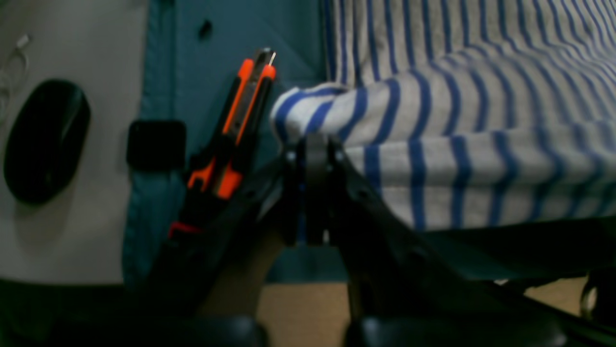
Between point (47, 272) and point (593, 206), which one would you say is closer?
point (593, 206)

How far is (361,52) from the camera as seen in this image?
9.55 inches

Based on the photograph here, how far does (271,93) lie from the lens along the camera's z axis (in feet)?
0.80

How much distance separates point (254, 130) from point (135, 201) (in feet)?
0.42

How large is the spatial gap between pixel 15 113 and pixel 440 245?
0.43 metres

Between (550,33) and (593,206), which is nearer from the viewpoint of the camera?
(593,206)

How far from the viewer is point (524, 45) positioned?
0.775 feet

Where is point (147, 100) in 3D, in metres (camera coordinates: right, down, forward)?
(-0.159, -0.073, 0.250)

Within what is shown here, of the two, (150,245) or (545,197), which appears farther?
(150,245)

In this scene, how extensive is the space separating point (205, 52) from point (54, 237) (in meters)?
0.22

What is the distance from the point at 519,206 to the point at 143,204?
30.6 cm

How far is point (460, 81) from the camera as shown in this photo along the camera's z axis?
221mm

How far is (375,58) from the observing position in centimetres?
24.3

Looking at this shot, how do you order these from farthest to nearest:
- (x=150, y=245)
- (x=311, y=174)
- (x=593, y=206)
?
(x=150, y=245) → (x=593, y=206) → (x=311, y=174)

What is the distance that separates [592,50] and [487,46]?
9.2 centimetres

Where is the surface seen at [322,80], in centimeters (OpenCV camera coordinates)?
(0.9, -8.9, 24.4)

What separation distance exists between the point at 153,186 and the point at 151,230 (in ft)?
0.13

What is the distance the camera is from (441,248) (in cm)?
22.0

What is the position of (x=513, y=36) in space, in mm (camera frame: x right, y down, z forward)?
(186, -130, 240)

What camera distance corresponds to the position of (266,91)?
237mm

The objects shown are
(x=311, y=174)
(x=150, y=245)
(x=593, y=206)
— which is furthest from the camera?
(x=150, y=245)

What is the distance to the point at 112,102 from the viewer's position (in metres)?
0.25

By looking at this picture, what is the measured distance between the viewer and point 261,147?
0.24m
